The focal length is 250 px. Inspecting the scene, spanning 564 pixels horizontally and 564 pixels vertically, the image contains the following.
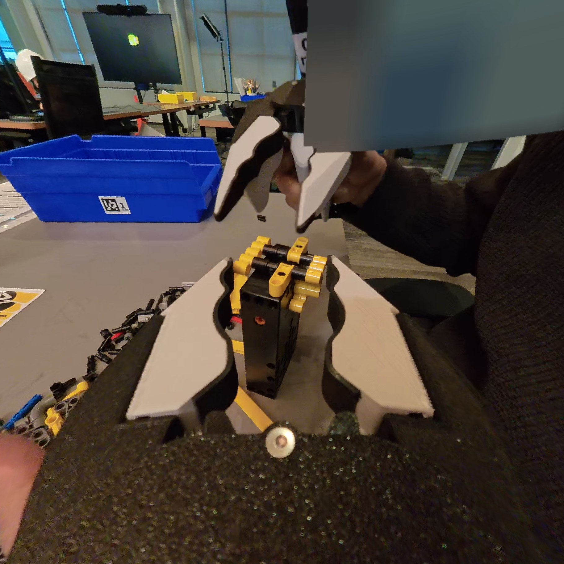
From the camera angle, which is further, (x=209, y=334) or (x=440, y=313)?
(x=440, y=313)

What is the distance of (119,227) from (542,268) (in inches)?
20.59

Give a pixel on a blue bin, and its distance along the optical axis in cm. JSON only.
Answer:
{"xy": [114, 173], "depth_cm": 37.0}

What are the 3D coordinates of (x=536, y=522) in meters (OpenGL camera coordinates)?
(0.149, -0.141, -0.145)

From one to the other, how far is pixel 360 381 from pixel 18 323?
0.334 m

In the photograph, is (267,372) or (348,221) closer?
(267,372)

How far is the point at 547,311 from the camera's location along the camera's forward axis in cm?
17.4

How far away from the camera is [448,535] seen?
0.132ft

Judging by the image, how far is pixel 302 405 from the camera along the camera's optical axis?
0.626 ft

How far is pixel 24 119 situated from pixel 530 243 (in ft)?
8.296

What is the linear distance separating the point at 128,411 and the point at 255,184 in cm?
18.0

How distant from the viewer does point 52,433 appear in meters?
0.167

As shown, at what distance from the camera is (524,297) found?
0.621 ft

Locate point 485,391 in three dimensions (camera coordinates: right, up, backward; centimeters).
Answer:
(15.8, -8.5, -19.3)

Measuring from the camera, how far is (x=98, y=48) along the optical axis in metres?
4.475

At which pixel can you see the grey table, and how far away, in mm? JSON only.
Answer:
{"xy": [82, 276], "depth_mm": 309}

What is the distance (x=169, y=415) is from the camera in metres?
0.061

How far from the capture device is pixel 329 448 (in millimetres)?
51

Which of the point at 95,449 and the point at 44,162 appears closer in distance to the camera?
the point at 95,449
